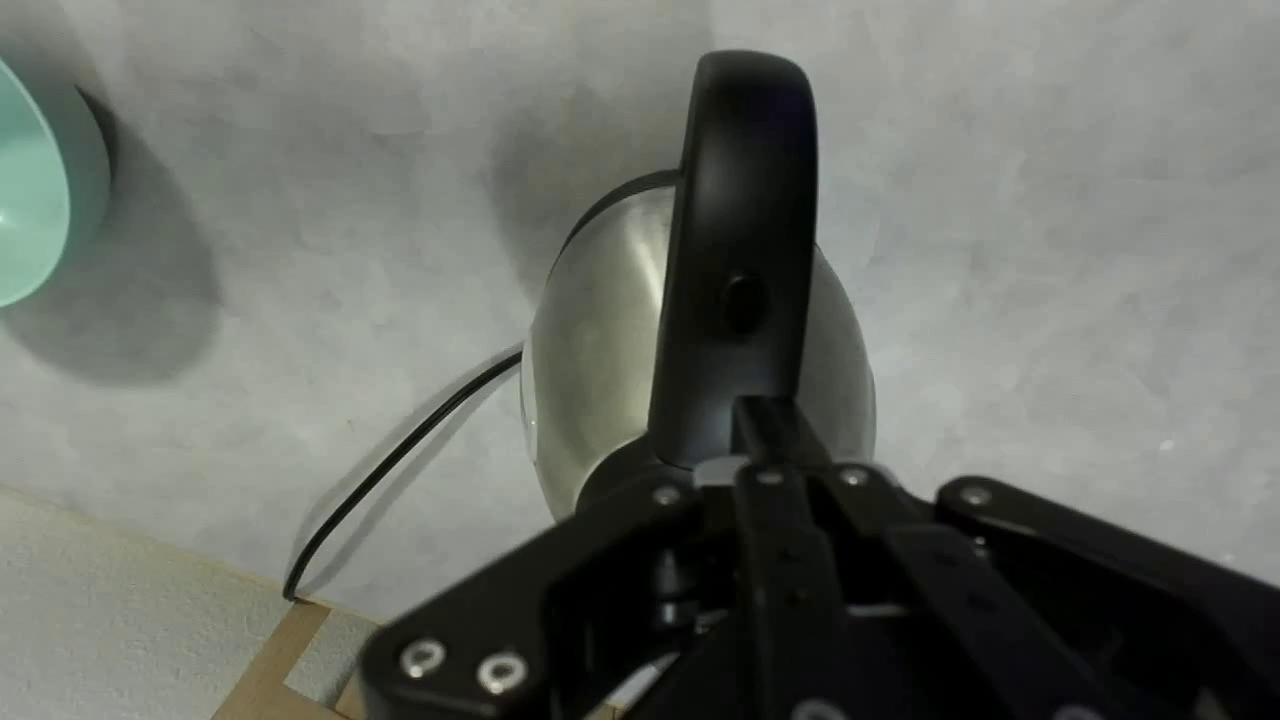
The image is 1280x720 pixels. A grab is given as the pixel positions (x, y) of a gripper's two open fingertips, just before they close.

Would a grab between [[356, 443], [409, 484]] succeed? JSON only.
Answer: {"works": false, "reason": "off_balance"}

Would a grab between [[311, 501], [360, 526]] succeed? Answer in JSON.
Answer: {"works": true}

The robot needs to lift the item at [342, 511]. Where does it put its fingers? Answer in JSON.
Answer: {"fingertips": [[322, 499], [357, 522]]}

